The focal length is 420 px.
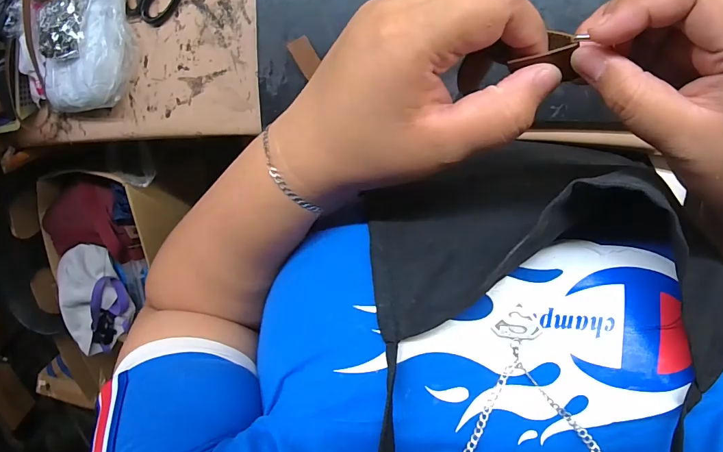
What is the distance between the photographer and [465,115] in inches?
5.99

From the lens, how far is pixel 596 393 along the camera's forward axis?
0.152 meters

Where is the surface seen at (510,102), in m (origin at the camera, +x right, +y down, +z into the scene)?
(0.055, -0.046, 0.146)

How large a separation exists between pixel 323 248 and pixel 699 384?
0.654ft

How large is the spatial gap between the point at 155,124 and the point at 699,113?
0.508 m

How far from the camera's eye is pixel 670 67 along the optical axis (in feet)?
0.452

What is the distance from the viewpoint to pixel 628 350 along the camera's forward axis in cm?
15.8

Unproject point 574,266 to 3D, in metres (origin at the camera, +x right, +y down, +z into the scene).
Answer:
(0.100, 0.021, 0.181)

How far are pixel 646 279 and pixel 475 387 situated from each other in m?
0.099

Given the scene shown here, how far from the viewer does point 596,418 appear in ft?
0.484

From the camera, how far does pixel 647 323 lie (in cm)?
16.1

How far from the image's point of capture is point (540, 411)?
0.160 metres

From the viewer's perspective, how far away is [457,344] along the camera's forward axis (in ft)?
0.584

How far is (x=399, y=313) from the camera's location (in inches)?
7.17

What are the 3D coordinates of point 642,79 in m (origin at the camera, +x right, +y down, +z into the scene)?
(0.102, -0.055, 0.124)
